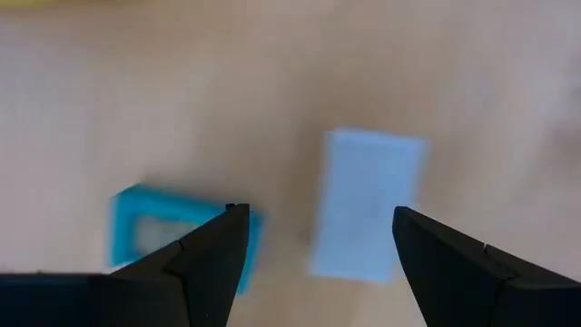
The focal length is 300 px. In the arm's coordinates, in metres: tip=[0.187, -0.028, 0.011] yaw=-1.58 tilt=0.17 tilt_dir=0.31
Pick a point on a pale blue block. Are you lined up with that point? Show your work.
Pale blue block: pixel (368, 204)
Going straight down, the gripper lands at: (318, 198)
Gap right in the image ≈ 0.023 m
Gap up in the image ≈ -0.003 m
Image right, in the arm's axes = (cos(yaw), sin(yaw)) = (cos(-1.58), sin(-1.58)) = (-0.009, -1.000)
Image up, in the arm's axes = (-sin(yaw), cos(yaw)) = (1.000, -0.009)
Move = gap right × image right + gap up × image up = 0.023 × (-0.009, -1.000) + (-0.003) × (1.000, -0.009) = (-0.003, -0.023) m
Target = tip + move = (0.187, -0.028) + (-0.003, -0.023) = (0.184, -0.051) m
Distance to move = √((-0.003)² + (-0.023)²) = 0.023 m
Lined up (within 0.02 m)? 0.023 ≥ 0.02, so no
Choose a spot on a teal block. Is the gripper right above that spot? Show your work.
Teal block: pixel (150, 228)
Going straight down, the gripper lands at: (318, 198)
Gap right in the image ≈ -0.079 m
Gap up in the image ≈ -0.015 m
Image right, in the arm's axes = (cos(yaw), sin(yaw)) = (cos(-1.58), sin(-1.58)) = (-0.009, -1.000)
Image up, in the arm's axes = (-sin(yaw), cos(yaw)) = (1.000, -0.009)
Move = gap right × image right + gap up × image up = -0.079 × (-0.009, -1.000) + (-0.015) × (1.000, -0.009) = (-0.014, 0.079) m
Target = tip + move = (0.187, -0.028) + (-0.014, 0.079) = (0.173, 0.051) m
Distance to move = √((-0.014)² + 0.079²) = 0.080 m
Lined up (within 0.02 m)? 0.080 ≥ 0.02, so no
